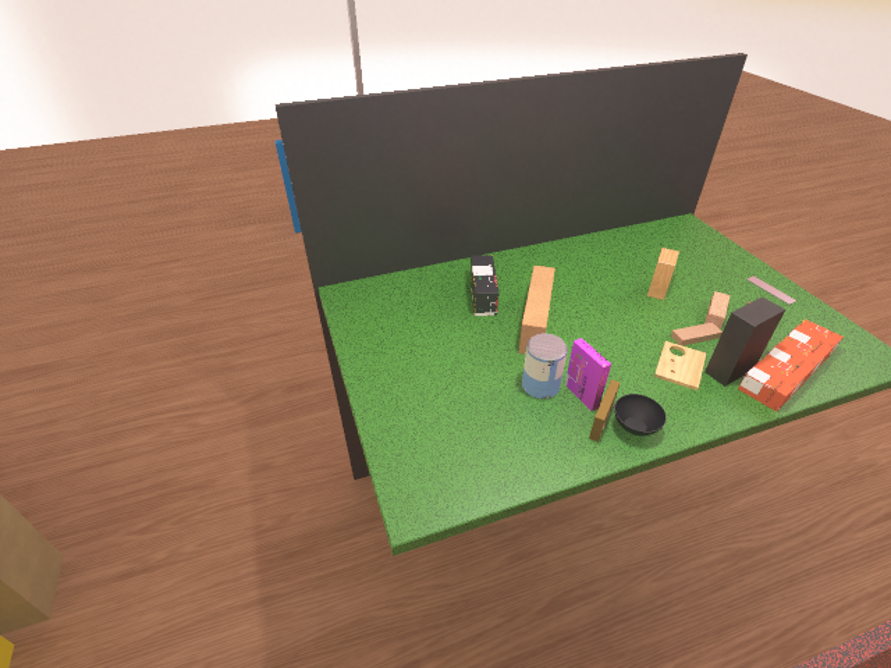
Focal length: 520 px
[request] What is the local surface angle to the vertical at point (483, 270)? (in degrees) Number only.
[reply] 90
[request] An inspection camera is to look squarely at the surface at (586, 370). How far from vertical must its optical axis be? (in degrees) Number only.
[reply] 90
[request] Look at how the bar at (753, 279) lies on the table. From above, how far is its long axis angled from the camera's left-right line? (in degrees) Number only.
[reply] 62
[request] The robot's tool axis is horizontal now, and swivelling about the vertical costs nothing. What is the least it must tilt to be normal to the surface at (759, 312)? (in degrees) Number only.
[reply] 90
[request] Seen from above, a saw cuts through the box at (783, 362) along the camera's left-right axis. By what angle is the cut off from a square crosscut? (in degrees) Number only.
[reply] 51
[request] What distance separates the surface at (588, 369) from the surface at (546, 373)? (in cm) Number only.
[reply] 8
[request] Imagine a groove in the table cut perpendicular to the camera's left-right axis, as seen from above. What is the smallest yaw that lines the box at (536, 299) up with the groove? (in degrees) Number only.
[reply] 14
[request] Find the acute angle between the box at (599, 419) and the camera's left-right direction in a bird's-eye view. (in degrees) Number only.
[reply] 61
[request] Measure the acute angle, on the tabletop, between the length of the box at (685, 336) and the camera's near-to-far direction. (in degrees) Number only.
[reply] 75
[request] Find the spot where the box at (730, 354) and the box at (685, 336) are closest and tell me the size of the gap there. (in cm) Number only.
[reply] 6
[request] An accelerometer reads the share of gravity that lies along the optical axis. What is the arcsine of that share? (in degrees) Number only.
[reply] 41
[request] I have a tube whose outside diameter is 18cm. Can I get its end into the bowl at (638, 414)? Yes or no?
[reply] no
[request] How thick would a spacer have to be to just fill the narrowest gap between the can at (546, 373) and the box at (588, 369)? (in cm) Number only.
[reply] 1
